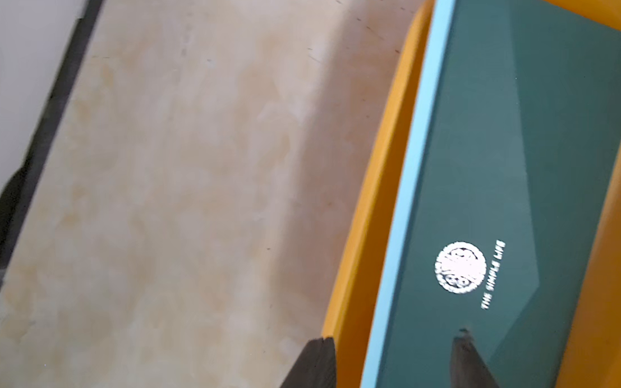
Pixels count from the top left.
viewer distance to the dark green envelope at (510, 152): 14.1 centimetres
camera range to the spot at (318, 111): 24.1 centimetres
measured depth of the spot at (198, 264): 30.0 centimetres
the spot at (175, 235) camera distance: 30.5 centimetres
